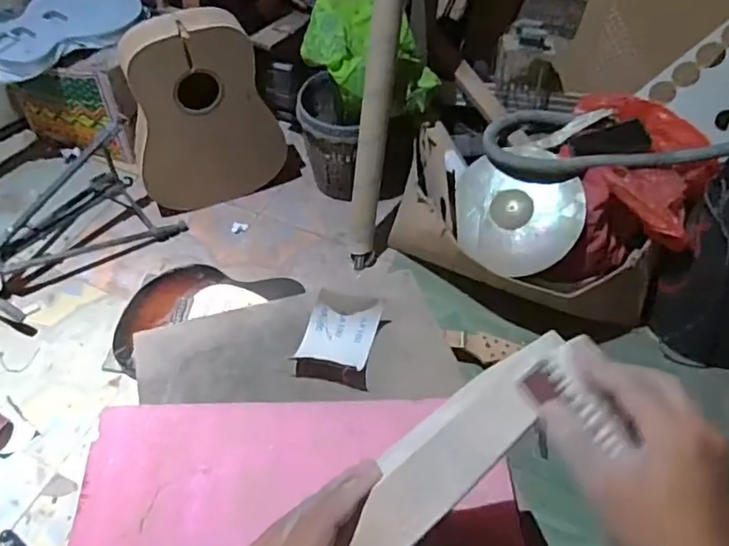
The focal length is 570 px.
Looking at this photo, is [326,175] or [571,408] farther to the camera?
[326,175]

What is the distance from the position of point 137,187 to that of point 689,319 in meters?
1.375

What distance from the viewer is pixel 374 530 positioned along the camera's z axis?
311mm

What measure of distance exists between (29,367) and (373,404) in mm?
879

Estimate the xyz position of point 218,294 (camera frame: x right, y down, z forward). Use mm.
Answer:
(-340, 51, 1314)

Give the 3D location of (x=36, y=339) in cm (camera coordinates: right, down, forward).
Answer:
(-75.9, 15.3, 128.3)

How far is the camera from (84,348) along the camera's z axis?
1271 millimetres

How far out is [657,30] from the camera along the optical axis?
1454mm

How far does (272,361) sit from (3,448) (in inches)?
27.41

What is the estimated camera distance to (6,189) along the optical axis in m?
1.568

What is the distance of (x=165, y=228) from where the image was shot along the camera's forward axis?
149.3 centimetres

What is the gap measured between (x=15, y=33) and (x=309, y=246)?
36.16 inches

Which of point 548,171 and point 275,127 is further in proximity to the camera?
point 275,127

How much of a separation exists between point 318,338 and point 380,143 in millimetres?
609

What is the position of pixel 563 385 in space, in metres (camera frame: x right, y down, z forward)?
(0.125, 0.071, 0.367)

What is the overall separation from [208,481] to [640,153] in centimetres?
111.9

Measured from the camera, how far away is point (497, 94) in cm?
146.0

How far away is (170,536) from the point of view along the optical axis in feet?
2.218

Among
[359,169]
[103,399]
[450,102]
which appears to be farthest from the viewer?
[450,102]

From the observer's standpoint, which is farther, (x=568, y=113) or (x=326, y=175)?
(x=326, y=175)

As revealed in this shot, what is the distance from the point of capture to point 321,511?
301 mm

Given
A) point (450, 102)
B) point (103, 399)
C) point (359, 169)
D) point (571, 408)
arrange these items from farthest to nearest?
1. point (450, 102)
2. point (359, 169)
3. point (103, 399)
4. point (571, 408)

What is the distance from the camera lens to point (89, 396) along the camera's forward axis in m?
1.189
